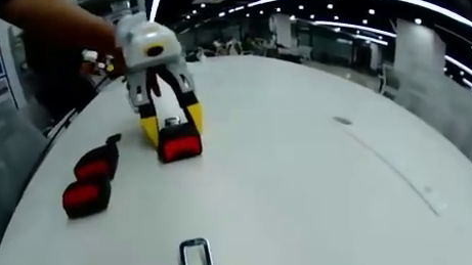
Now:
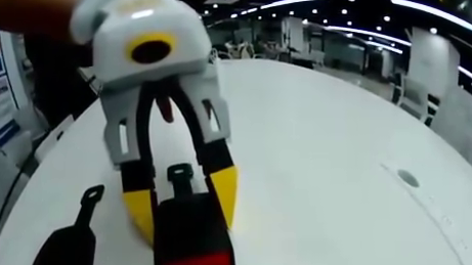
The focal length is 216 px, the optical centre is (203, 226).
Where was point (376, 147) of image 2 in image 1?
[320, 107]
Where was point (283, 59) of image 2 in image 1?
[270, 55]
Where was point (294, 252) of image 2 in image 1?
[239, 146]
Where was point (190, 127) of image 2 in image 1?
[174, 88]
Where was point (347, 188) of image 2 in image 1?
[283, 123]
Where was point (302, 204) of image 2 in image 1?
[248, 130]
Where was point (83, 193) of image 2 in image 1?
[106, 139]
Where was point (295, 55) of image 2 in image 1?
[283, 51]
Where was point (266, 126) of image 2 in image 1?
[233, 98]
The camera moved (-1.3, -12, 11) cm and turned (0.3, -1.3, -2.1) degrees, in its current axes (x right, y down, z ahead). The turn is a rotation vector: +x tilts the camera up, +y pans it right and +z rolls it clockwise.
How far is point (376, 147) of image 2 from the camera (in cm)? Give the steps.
In image 1: (320, 107)
Lens distortion: too large to triangulate
Depth: about 25.8 cm
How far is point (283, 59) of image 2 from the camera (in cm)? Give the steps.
In image 1: (270, 55)
Lens distortion: too large to triangulate
Depth: about 379.6 cm
